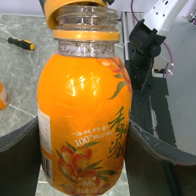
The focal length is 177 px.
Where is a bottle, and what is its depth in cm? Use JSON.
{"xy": [83, 106], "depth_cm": 9.2}
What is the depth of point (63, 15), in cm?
9.5
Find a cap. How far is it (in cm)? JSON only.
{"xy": [52, 14], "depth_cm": 10.1}
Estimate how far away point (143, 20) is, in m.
0.457
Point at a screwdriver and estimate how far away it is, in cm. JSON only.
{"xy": [11, 41], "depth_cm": 60.5}
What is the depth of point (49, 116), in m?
0.099
